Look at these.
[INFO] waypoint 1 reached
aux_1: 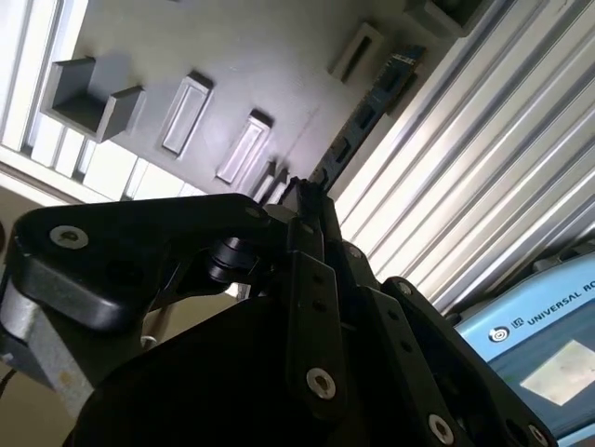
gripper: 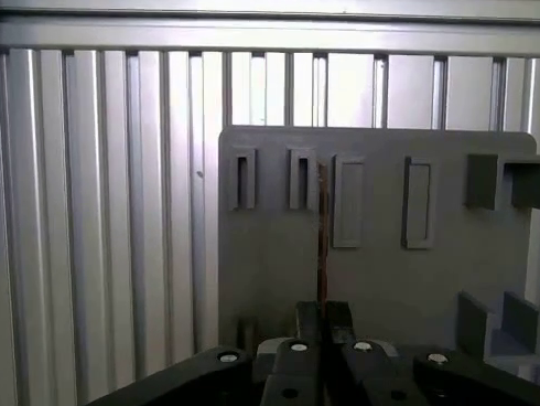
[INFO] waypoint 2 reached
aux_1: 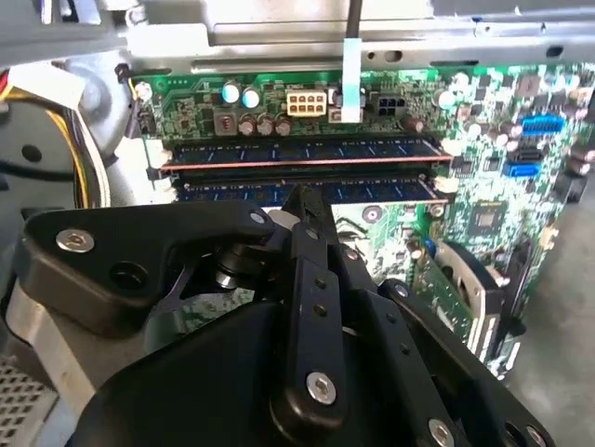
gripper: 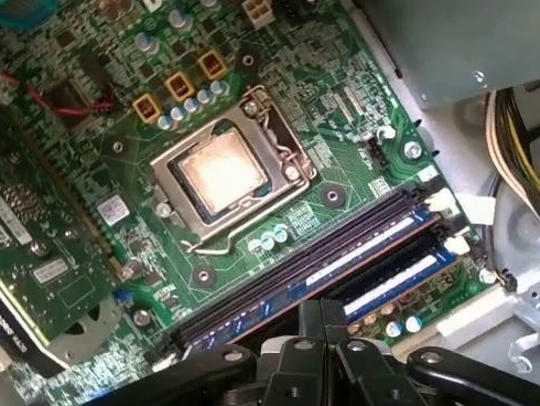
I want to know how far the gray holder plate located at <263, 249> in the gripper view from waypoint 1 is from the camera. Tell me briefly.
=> Estimated at 28.0cm.
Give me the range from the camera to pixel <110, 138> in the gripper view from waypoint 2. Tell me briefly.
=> 21.2cm.
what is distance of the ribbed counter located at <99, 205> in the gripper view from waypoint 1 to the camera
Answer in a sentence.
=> It's roughly 28.6cm from the lens.
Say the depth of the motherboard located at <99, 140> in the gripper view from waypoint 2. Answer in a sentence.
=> It's 21.2cm away.
